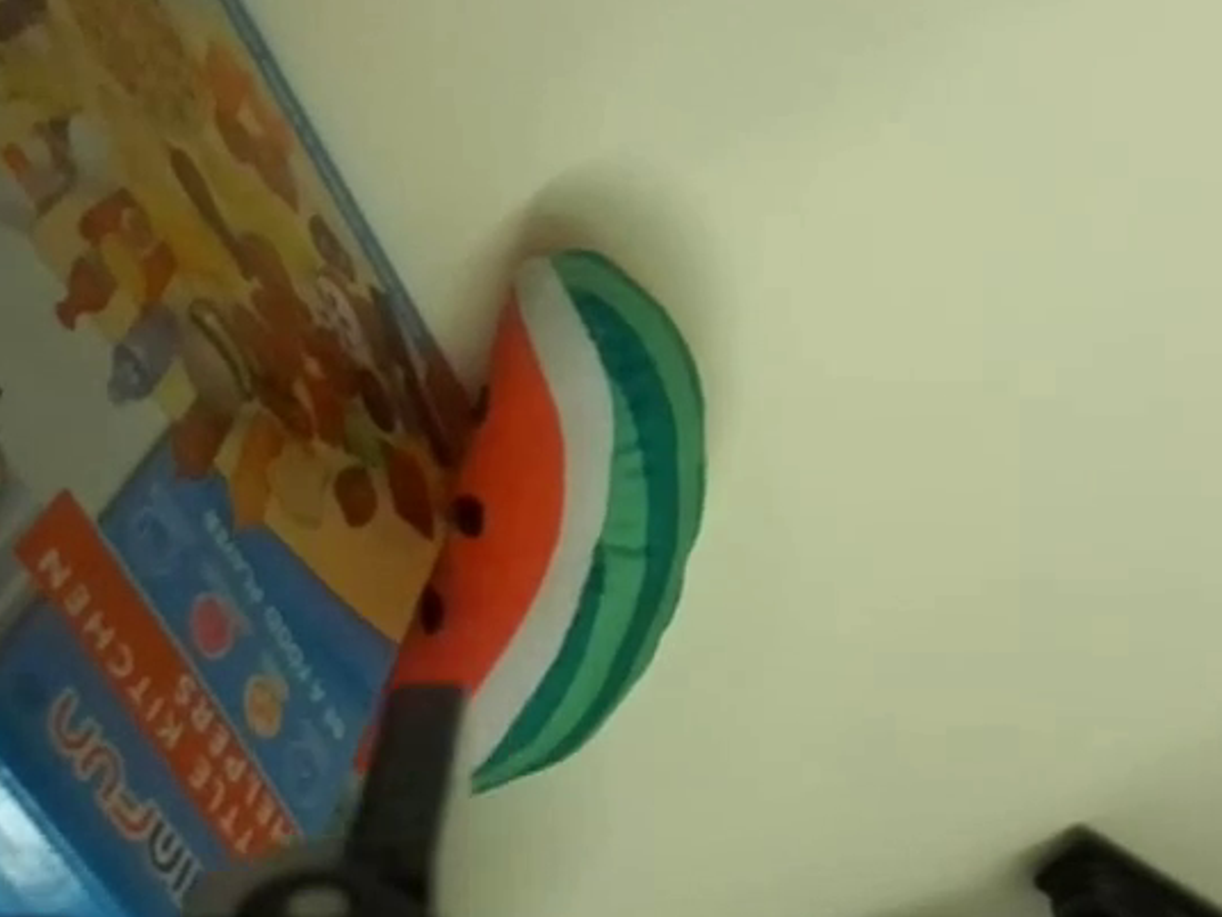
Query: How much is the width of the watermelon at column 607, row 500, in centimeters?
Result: 4.6
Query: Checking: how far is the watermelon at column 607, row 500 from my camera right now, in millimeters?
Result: 311
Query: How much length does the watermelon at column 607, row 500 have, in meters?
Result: 0.107
